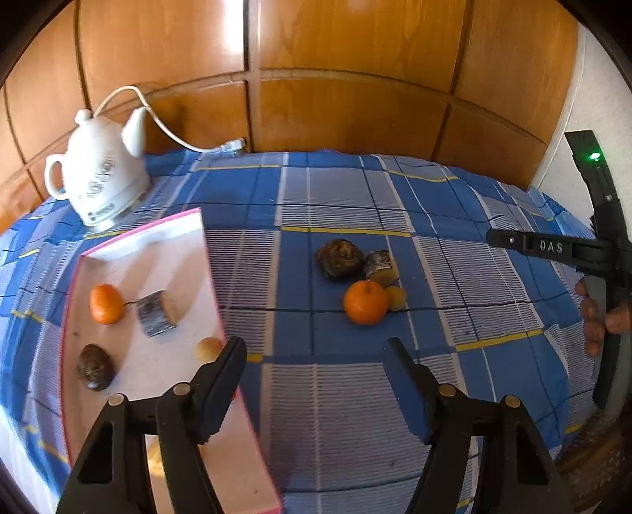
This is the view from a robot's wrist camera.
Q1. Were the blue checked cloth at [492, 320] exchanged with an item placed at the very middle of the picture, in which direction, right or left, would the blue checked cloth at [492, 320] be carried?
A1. left

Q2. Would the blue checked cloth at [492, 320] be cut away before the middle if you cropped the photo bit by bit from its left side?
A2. no

